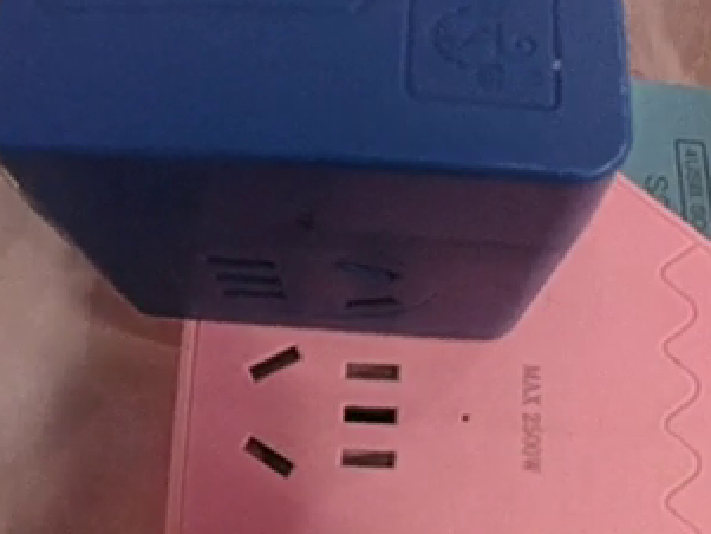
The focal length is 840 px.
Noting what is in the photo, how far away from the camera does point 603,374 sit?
120mm

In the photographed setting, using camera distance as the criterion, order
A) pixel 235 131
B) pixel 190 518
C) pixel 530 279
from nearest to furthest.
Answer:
pixel 235 131
pixel 530 279
pixel 190 518

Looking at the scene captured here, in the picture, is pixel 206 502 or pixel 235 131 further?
pixel 206 502

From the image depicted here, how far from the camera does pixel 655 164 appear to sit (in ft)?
0.533

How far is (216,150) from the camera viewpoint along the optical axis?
62mm

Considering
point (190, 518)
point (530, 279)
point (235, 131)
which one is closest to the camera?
point (235, 131)

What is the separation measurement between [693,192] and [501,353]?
69 mm

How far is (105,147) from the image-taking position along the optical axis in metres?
0.062

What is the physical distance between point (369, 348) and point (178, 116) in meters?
0.065

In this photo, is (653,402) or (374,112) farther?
(653,402)

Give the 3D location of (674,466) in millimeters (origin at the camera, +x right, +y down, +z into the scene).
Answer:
(48, 29, 116)

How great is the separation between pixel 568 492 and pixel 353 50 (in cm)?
7.7

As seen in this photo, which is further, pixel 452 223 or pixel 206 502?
pixel 206 502

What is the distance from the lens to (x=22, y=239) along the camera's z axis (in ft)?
0.464

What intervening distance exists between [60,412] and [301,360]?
4.8cm

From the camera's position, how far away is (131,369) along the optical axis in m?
0.144

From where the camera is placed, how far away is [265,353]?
12.0 centimetres

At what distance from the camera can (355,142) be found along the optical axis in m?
0.062

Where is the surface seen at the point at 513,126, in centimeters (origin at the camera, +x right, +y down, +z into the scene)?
(1.2, -1.1, 6.3)

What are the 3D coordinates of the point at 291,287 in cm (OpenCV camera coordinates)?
(-0.7, 0.2, 9.1)

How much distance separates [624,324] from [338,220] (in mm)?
67

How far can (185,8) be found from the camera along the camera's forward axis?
6.5cm
